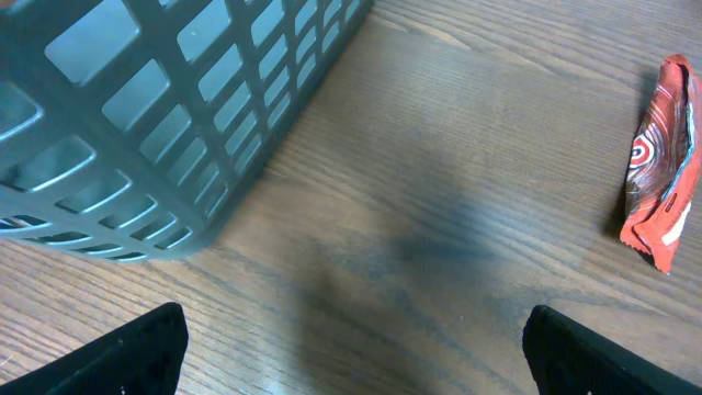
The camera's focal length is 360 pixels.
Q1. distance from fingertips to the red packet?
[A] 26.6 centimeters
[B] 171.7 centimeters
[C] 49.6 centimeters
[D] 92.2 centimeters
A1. A

